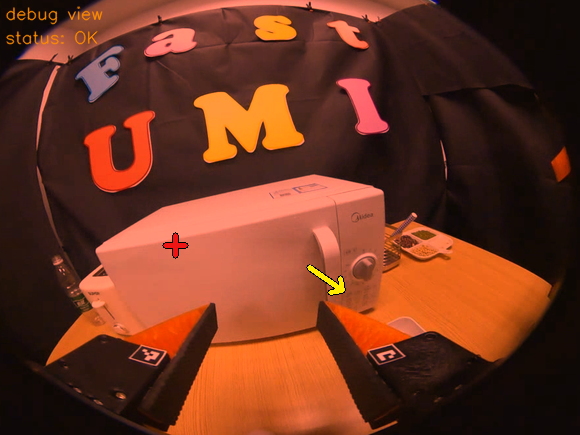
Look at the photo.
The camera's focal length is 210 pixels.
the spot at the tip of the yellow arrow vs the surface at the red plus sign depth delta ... 5.7 cm.
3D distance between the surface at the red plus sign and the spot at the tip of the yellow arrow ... 22.1 cm.
